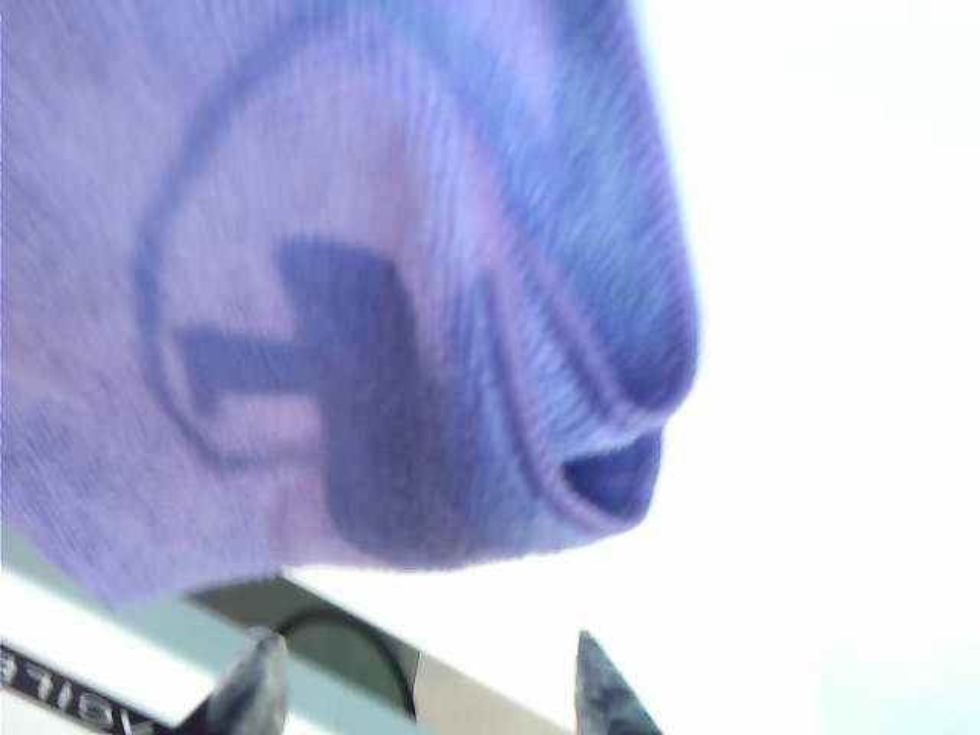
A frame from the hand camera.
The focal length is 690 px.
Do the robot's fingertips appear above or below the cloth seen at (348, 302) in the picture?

Below.

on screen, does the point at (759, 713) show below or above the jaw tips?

Below.

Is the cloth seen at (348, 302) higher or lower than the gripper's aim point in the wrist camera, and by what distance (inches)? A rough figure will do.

Up: 1 in.

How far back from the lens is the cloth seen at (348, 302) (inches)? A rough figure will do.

5 in.

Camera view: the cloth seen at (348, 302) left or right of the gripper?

Left.

